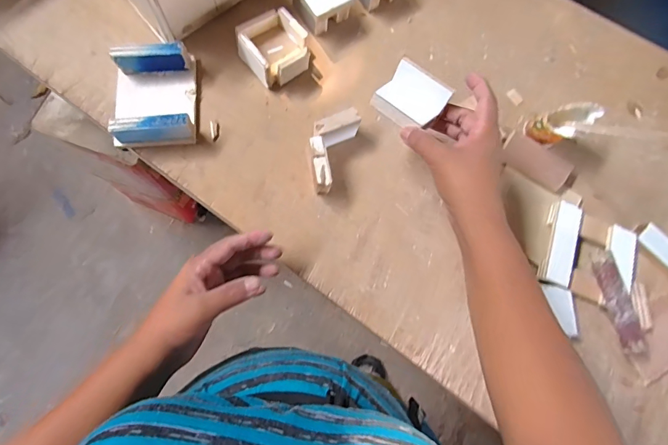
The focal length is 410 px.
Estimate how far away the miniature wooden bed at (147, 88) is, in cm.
49.7
